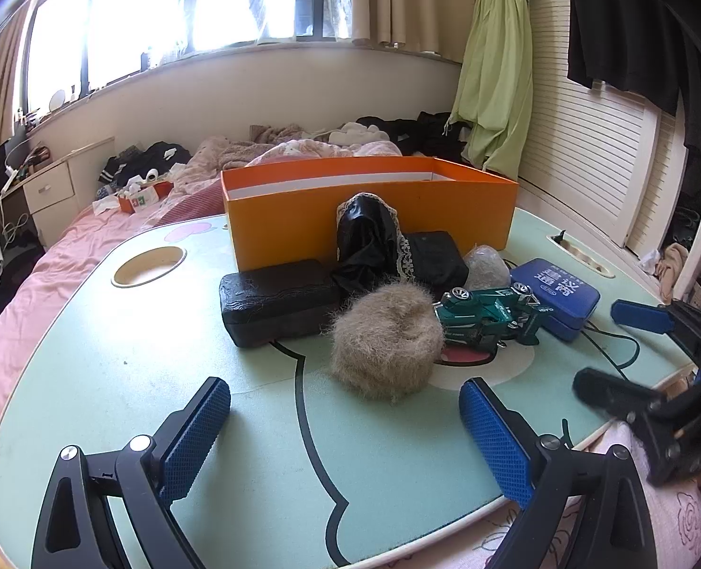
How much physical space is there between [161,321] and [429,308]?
0.155 metres

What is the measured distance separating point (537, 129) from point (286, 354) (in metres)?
1.167

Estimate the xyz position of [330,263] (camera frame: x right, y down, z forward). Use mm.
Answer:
(-12, -12, 170)

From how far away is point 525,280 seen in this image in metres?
0.162

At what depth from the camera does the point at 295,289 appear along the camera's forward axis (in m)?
0.136

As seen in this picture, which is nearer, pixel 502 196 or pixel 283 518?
pixel 283 518

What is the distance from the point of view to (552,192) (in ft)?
2.706

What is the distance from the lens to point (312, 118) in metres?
1.193

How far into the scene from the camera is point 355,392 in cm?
11.8

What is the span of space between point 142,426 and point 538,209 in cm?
118.5

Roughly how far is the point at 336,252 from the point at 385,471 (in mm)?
119

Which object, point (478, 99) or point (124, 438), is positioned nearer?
point (124, 438)

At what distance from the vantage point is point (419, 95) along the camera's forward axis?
119.8 cm

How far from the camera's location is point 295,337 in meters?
0.146

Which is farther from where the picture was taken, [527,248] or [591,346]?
[527,248]

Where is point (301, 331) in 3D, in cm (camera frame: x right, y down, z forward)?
(-2.4, 2.3, 14.2)

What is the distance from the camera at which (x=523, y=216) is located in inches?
14.43

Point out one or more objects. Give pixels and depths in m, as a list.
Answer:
- green toy car (486, 315): 0.127 m
- orange box (451, 212): 0.193 m
- fuzzy tan ball (386, 338): 0.107 m
- black case (279, 308): 0.131 m
- blue tin (556, 290): 0.152 m
- mint lap table (108, 362): 0.119 m
